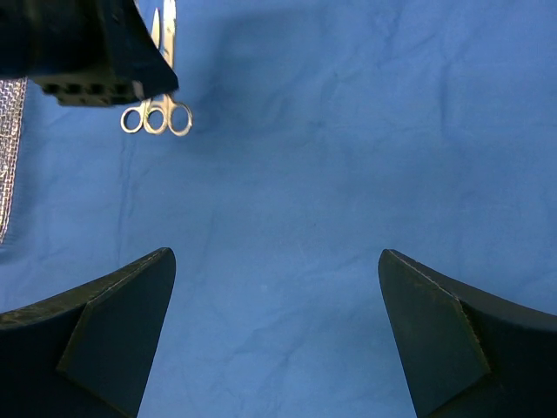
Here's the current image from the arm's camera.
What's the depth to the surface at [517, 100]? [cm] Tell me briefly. Its depth is about 27.5 centimeters.
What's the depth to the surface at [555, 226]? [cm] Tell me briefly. Its depth is about 25.9 centimeters.
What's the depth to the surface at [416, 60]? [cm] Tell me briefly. Its depth is about 29.6 centimeters.
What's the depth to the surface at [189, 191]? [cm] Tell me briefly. Its depth is about 33.4 centimeters.
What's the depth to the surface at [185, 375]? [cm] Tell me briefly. Its depth is about 31.6 centimeters.
